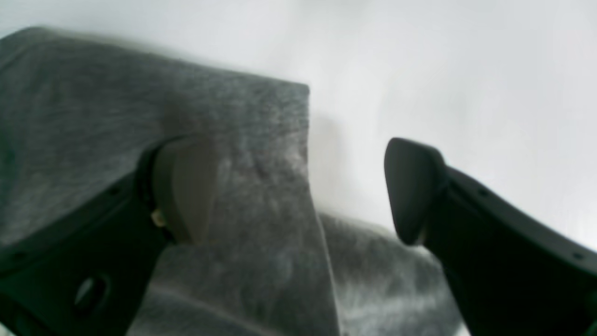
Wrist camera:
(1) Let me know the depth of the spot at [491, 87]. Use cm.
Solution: 17.7
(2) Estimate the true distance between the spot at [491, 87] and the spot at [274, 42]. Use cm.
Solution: 15.2
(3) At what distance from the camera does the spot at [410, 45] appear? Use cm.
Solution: 17.0
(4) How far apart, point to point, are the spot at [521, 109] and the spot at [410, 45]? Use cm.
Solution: 9.2
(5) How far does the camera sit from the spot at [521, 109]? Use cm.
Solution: 17.9
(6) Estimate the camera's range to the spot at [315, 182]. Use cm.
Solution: 17.5
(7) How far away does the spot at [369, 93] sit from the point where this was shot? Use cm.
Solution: 17.1
